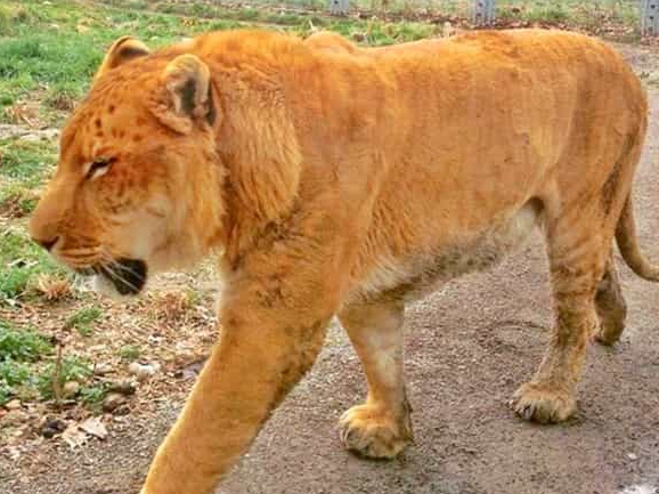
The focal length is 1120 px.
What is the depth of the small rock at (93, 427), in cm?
427.7
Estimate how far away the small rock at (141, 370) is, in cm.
478.9
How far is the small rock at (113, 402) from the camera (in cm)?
448.8
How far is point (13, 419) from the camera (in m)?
4.26
